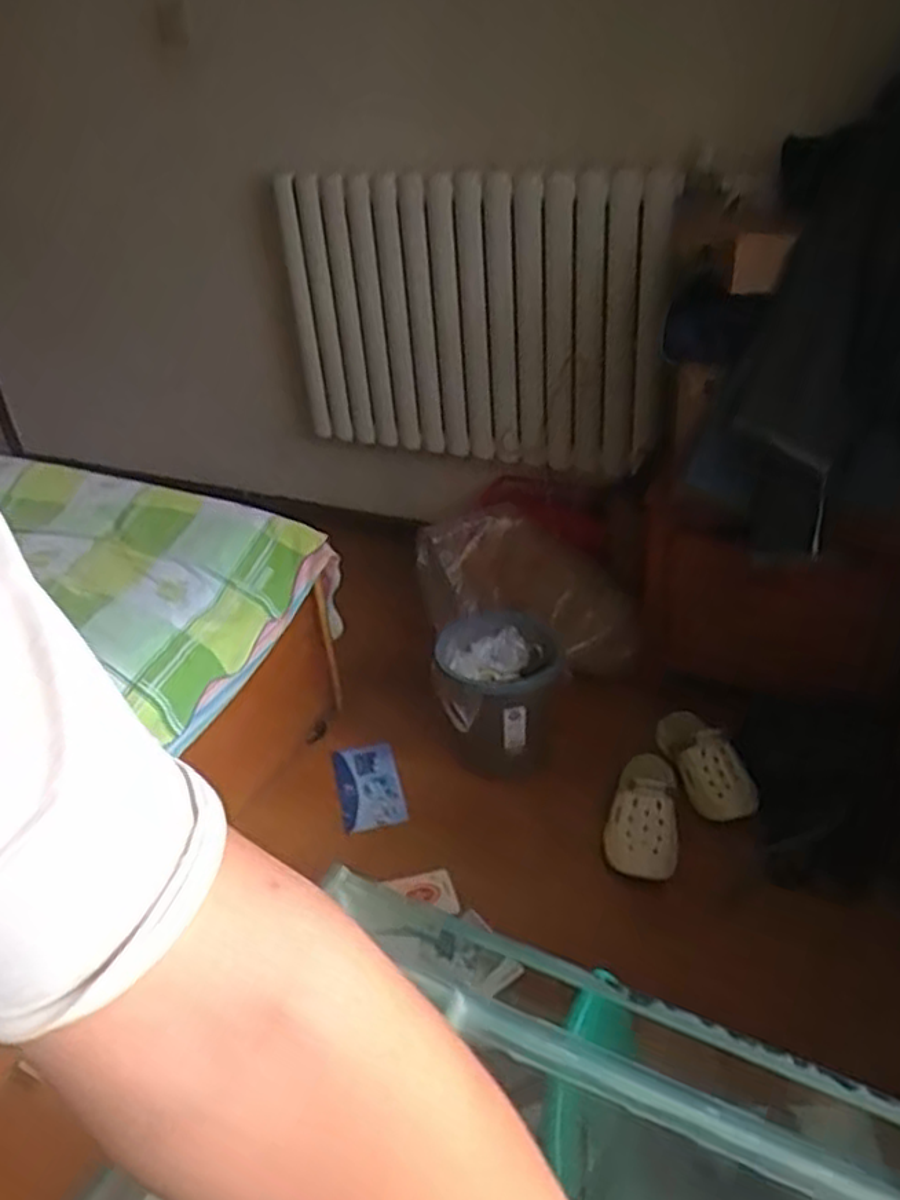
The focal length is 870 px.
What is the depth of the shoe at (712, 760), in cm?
169.5
